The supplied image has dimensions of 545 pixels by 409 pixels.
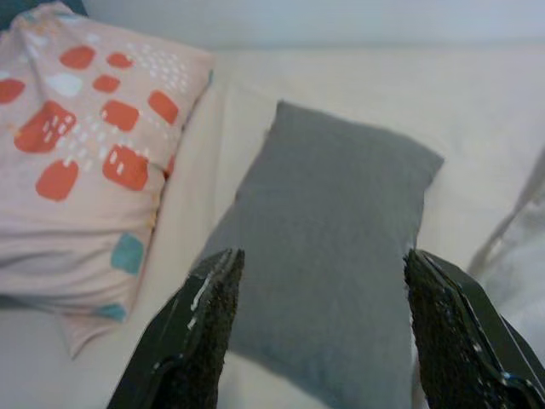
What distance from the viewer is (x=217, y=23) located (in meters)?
0.88

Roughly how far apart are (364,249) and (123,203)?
0.33 metres

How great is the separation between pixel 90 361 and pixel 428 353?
45.7cm

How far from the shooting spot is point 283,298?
335 millimetres

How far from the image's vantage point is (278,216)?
38.5 centimetres

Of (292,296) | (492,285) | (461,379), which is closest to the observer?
(461,379)

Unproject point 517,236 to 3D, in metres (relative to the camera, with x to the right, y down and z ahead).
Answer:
(0.301, 0.039, 0.433)

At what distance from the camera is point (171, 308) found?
0.08 meters

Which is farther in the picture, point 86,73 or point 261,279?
point 86,73

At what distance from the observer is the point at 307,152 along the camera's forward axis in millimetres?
450

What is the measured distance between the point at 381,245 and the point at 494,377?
12.35 inches

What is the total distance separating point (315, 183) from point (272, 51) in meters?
0.61

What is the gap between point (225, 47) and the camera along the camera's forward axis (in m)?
0.92

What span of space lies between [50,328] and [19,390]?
0.07 meters

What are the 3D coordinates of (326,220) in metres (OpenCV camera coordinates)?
(0.055, 0.016, 0.378)

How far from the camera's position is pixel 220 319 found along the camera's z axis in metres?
0.09

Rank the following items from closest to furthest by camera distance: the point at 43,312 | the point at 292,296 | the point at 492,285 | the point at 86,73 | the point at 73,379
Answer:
the point at 292,296
the point at 492,285
the point at 73,379
the point at 43,312
the point at 86,73

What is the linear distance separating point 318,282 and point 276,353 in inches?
3.10

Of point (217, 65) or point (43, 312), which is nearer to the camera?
point (43, 312)

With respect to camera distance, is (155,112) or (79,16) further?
(79,16)

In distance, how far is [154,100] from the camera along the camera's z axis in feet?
1.94

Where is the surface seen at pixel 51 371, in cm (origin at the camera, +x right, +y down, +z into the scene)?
(-27.5, 20.4, 42.8)

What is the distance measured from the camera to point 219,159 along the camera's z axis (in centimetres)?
63.0
